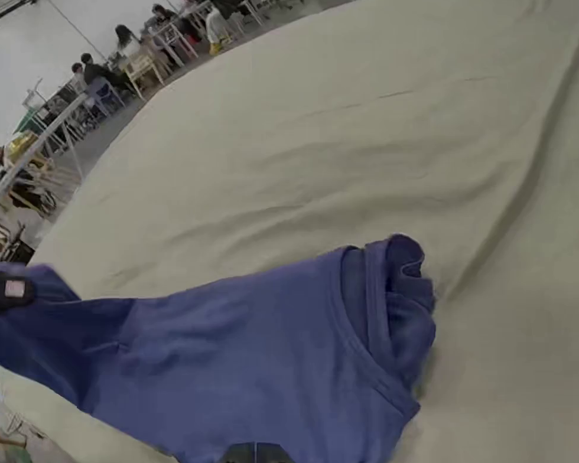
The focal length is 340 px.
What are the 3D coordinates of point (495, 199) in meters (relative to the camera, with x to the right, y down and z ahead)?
(0.200, -0.039, 0.292)

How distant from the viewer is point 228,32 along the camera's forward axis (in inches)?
170.34

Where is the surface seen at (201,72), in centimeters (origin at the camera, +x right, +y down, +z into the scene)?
(-34.7, -68.4, 130.4)

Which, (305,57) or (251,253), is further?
(305,57)

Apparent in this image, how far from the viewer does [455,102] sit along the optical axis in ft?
1.368

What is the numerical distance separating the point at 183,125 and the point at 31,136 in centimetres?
78.6

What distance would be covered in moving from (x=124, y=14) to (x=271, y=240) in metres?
8.639

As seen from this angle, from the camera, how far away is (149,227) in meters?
0.564

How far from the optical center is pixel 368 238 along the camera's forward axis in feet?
1.082

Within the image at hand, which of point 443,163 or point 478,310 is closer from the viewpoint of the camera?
point 478,310

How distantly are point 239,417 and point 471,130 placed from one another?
1.312ft

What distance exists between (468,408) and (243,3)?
525.5cm

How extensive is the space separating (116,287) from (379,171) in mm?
431

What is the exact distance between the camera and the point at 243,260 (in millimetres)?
391

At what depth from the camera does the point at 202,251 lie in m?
0.441

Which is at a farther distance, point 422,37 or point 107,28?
point 107,28

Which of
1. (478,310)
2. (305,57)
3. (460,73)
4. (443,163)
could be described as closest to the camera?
(478,310)

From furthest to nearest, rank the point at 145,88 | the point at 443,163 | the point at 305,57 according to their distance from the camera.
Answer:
the point at 145,88, the point at 305,57, the point at 443,163

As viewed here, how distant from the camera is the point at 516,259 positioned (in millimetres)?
247

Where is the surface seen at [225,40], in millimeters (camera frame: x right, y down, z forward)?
(-829, -2801, 4381)

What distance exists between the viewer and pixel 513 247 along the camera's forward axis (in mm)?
256

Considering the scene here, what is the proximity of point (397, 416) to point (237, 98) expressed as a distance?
0.780m

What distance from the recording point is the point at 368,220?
345 millimetres
